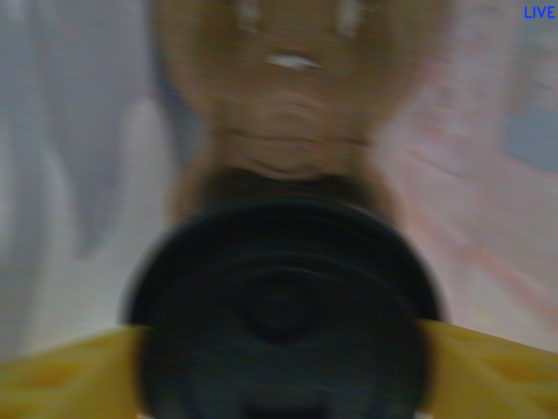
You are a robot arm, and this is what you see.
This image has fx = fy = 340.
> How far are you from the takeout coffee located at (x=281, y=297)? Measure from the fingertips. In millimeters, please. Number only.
26
